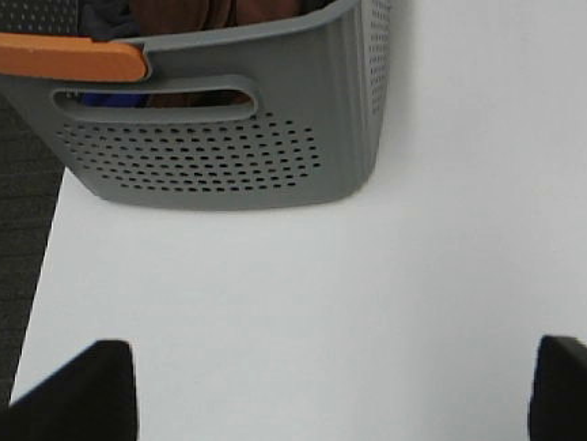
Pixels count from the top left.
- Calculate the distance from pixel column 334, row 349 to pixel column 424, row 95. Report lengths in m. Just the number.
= 0.221
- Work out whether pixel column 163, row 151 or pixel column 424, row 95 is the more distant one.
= pixel column 424, row 95
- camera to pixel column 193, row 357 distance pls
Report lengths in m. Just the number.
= 0.459
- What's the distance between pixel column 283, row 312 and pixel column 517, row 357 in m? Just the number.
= 0.156
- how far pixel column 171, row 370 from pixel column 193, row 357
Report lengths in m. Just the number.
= 0.016
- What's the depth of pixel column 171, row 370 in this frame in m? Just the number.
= 0.457
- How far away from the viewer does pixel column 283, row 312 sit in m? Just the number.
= 0.464
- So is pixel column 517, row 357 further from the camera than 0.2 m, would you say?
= Yes.
